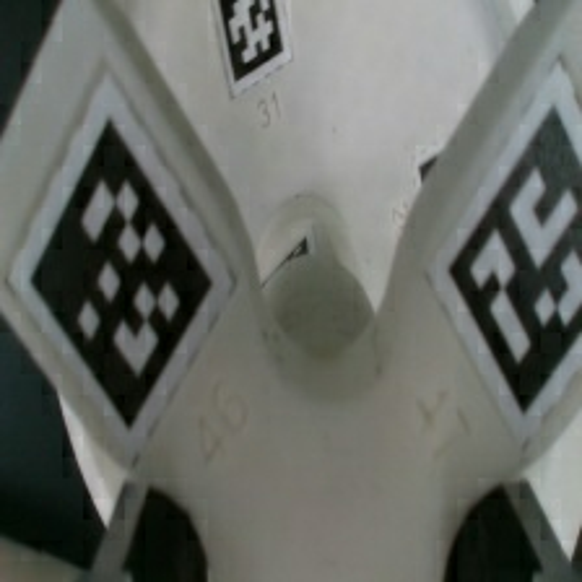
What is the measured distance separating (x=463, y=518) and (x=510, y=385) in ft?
0.050

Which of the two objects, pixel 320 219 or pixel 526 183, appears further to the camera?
pixel 320 219

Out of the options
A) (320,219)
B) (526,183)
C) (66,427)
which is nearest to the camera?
(526,183)

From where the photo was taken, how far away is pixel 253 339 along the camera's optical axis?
2.49 inches

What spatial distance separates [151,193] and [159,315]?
0.034ft

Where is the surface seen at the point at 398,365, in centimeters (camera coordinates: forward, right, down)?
(6.4, 1.6, 0.7)

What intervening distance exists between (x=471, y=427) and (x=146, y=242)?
5.3 cm

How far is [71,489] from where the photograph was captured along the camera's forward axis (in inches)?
7.54

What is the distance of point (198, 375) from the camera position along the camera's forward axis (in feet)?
0.210

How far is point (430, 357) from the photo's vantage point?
6.4 cm

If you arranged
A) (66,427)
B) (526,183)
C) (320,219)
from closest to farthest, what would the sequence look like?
(526,183)
(320,219)
(66,427)

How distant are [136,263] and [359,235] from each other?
11.9cm

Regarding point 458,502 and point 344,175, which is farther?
point 344,175

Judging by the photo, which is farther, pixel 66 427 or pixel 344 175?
pixel 66 427

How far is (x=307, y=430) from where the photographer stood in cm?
6.7

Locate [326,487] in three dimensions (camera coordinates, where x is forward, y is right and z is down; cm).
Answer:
(6.8, 0.5, 1.9)

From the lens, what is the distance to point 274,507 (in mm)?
69

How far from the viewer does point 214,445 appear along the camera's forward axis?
0.219 feet

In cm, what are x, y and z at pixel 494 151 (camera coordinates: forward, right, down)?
(5.8, 2.8, -1.1)

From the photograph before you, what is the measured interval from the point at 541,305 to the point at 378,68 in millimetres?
107

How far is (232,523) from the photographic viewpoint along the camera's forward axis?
0.070 m

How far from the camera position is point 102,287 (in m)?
0.061

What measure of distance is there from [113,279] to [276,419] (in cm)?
2.8
